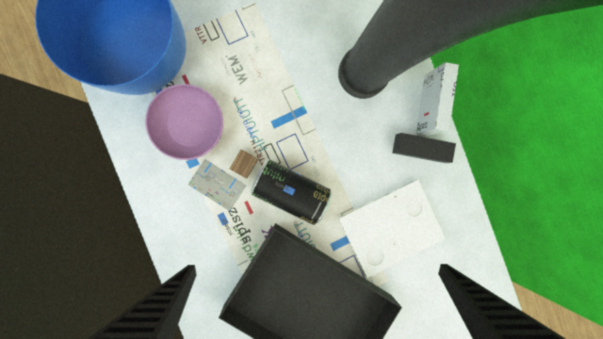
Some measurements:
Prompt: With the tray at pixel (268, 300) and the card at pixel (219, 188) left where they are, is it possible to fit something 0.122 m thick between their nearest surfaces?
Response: no

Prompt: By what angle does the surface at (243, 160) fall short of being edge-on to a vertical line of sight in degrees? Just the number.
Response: 90

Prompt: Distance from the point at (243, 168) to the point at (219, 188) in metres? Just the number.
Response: 0.060

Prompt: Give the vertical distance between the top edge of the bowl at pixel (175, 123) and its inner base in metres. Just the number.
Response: 0.028

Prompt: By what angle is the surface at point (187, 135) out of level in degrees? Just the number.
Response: 0

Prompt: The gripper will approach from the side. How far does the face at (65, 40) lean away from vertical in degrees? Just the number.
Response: 6

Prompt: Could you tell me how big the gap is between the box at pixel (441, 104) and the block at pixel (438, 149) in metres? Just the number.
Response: 0.008

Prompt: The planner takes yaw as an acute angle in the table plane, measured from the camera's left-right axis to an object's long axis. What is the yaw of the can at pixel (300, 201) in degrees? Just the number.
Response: 26

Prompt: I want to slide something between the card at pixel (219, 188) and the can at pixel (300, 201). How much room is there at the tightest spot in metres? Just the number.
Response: 0.018

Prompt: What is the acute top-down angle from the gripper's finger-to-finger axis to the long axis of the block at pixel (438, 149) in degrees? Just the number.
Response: 10

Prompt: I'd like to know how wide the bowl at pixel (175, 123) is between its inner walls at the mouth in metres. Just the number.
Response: 0.117

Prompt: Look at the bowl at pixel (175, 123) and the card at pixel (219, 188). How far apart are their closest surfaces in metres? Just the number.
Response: 0.016

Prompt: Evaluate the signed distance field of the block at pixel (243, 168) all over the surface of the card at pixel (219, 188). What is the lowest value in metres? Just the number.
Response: 0.009

